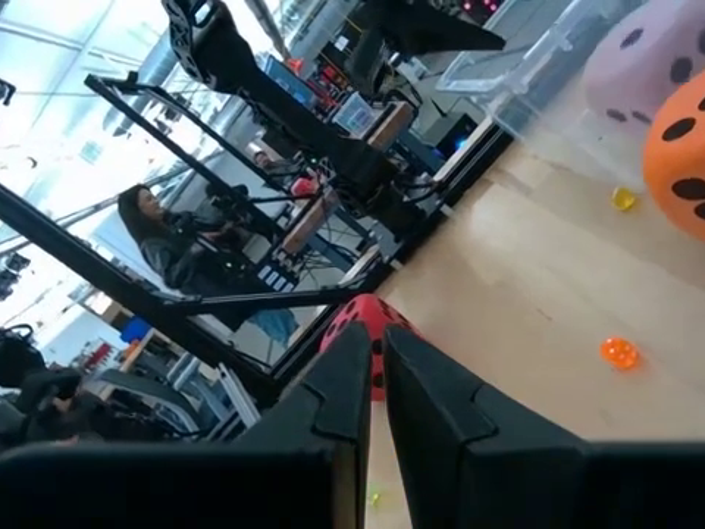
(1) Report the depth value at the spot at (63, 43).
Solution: About 3.706 m
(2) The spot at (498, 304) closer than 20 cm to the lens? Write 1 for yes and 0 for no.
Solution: 0
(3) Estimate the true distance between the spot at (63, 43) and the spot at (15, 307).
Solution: About 2.229 m
